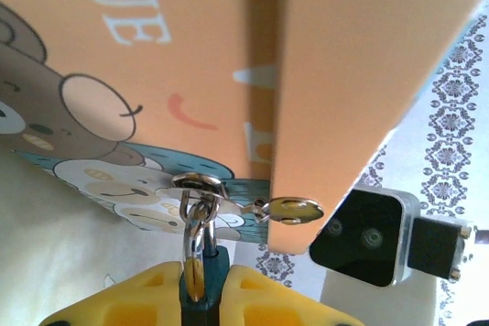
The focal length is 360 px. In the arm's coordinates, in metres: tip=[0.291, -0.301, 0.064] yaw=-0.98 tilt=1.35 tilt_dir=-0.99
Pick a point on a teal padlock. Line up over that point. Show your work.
Teal padlock: pixel (205, 316)
Spot straight below the gripper: (41, 256)
Offset right in the picture ≈ -0.016 m (measured in the arm's xy plane; from this camera angle, the point appears right of the landing spot)
Offset up in the picture ≈ 0.010 m (measured in the arm's xy plane; from this camera angle, the point appears below the landing spot)
Picture right, in the arm's axes = (cos(yaw), sin(yaw)) = (cos(-0.98), sin(-0.98)) = (0.557, -0.830)
Picture up, in the arm's axes = (-sin(yaw), cos(yaw)) = (0.830, 0.557)
Move = offset right × picture right + offset up × picture up = -0.016 × (0.557, -0.830) + 0.010 × (0.830, 0.557) = (-0.001, 0.019) m
Target = tip + move = (0.291, -0.301) + (-0.001, 0.019) = (0.290, -0.282) m
Distance to move = √((-0.001)² + 0.019²) = 0.019 m
Lined up before the move (within 0.02 m)? 0.019 < 0.02, so yes
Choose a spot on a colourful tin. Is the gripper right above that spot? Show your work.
Colourful tin: pixel (140, 41)
Spot straight below the gripper: (41, 256)
Offset right in the picture ≈ -0.020 m (measured in the arm's xy plane; from this camera angle, the point appears right of the landing spot)
Offset up in the picture ≈ 0.065 m
Picture right, in the arm's axes = (cos(yaw), sin(yaw)) = (cos(-0.98), sin(-0.98)) = (0.557, -0.830)
Picture up, in the arm's axes = (-sin(yaw), cos(yaw)) = (0.830, 0.557)
Move = offset right × picture right + offset up × picture up = -0.020 × (0.557, -0.830) + 0.065 × (0.830, 0.557) = (0.043, 0.053) m
Target = tip + move = (0.291, -0.301) + (0.043, 0.053) = (0.334, -0.248) m
Distance to move = √(0.043² + 0.053²) = 0.068 m
Lined up (within 0.02 m)? 0.068 ≥ 0.02, so no
